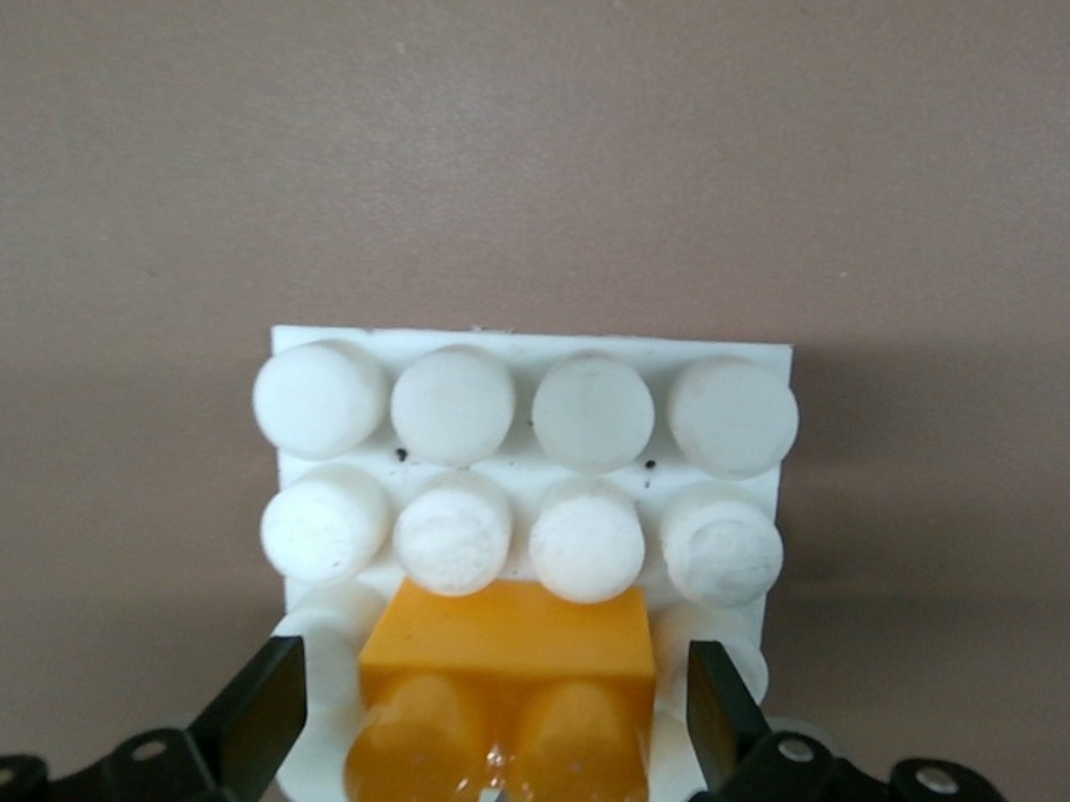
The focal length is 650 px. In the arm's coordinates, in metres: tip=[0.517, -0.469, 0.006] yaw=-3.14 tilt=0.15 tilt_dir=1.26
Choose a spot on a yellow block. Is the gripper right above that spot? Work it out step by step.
Yellow block: at (505, 660)
Where the gripper would land: (499, 653)
Offset right in the image ≈ 0.005 m
Offset up in the image ≈ 0.014 m
Image right, in the arm's axes = (cos(yaw), sin(yaw)) = (cos(-3.14), sin(-3.14)) = (-1.000, -0.002)
Image up, in the arm's axes = (-sin(yaw), cos(yaw)) = (0.002, -1.000)
Move = offset right × image right + offset up × image up = 0.005 × (-1.000, -0.002) + 0.014 × (0.002, -1.000) = (-0.005, -0.014) m
Goal = tip + move = (0.517, -0.469) + (-0.005, -0.014) = (0.512, -0.483) m
Length of the move = √((-0.005)² + (-0.014)²) = 0.015 m
Lined up (within 0.02 m)? 0.015 < 0.02, so yes
